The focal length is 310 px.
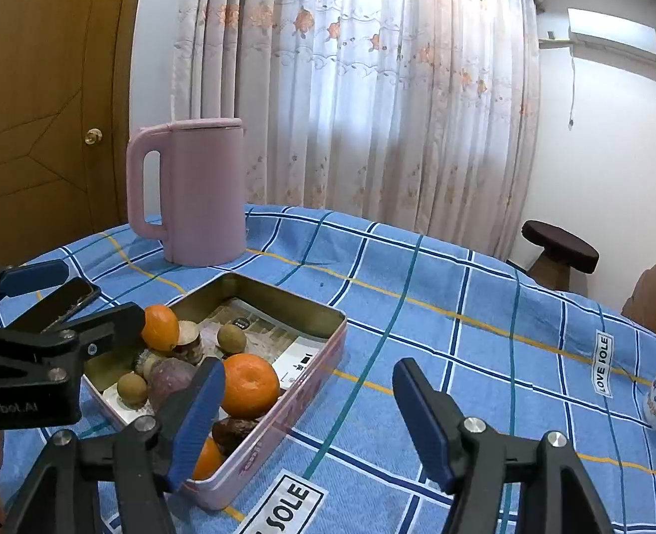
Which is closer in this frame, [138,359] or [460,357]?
[138,359]

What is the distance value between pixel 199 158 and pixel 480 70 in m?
1.771

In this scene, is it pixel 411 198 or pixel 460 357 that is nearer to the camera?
pixel 460 357

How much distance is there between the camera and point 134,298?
329 mm

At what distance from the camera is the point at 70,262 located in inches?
13.65

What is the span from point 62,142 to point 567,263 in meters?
2.572

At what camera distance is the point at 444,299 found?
0.378 m

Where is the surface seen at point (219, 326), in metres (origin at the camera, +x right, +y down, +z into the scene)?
(-0.115, 0.063, 0.307)

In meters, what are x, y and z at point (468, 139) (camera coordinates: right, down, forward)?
(0.799, -0.720, 1.494)

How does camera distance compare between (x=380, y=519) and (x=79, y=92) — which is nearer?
(x=380, y=519)

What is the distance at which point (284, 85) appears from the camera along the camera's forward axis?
96.2cm

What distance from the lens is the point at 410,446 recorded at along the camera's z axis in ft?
0.668

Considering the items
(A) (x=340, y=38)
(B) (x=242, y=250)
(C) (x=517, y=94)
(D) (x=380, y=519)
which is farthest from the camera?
(C) (x=517, y=94)

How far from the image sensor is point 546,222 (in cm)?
200.1

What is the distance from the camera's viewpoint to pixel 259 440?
0.164m

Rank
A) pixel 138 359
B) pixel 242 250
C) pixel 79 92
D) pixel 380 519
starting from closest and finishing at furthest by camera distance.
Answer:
pixel 380 519 < pixel 138 359 < pixel 242 250 < pixel 79 92

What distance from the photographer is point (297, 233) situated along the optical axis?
48.4 centimetres

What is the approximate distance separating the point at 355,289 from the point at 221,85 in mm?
834

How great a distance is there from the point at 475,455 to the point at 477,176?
6.637 feet

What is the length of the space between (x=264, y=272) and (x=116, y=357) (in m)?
0.239

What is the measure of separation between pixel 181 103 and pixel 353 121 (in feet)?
2.263

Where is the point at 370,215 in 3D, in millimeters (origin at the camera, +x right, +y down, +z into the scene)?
(203, -245, 1424)

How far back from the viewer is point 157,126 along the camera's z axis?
33.4 centimetres
